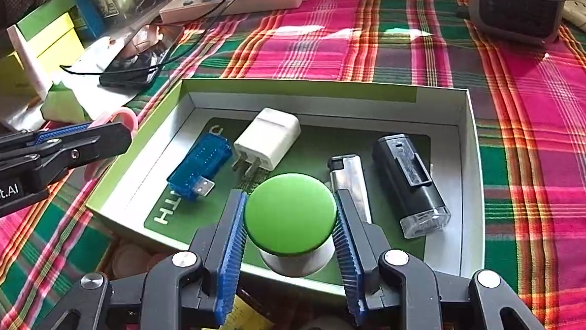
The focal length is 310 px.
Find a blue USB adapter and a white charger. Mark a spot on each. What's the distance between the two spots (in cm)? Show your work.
Blue USB adapter: pixel (190, 179), depth ≈ 21.3 cm
White charger: pixel (269, 136), depth ≈ 22.1 cm
Offset across the image ≈ 6.4 cm
Depth offset = 22.1 - 21.3 = 0.8 cm
Distance = √(offset across the image² + depth offset²) = √(6.4² + 0.8²) = 6.4 cm
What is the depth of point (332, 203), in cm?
10.8
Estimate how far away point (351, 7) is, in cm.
40.8
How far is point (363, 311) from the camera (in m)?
0.07
